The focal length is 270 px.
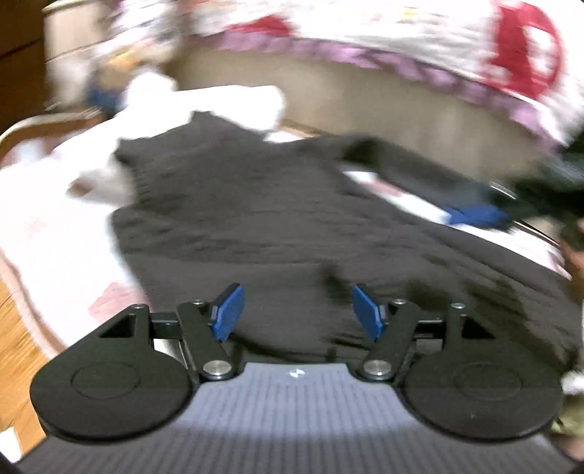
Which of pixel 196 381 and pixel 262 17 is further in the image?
pixel 262 17

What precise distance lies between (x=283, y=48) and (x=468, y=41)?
0.379 metres

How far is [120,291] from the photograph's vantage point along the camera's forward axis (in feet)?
0.815

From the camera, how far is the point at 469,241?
32.8 cm

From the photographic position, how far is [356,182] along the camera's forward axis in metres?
0.403

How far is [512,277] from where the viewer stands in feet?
0.961

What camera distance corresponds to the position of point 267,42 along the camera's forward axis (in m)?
0.494

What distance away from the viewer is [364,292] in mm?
122

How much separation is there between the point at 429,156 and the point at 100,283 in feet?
1.983

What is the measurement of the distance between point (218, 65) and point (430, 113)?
50.9cm

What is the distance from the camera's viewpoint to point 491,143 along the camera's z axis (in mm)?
422

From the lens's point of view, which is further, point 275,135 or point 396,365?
point 275,135

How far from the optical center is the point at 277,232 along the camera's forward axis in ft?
1.050

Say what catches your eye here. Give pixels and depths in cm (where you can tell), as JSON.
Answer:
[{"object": "dark grey sweater", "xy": [292, 233], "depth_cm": 32.2}, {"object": "white cloth", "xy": [204, 106]}, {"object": "purple frill", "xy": [408, 65], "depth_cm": 40.2}]

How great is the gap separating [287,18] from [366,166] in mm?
360

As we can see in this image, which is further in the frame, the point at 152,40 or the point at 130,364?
the point at 152,40

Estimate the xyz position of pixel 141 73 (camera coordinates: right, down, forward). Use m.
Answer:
(-0.359, -0.368, 0.490)

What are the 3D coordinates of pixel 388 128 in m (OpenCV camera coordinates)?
(0.195, -0.210, 0.513)
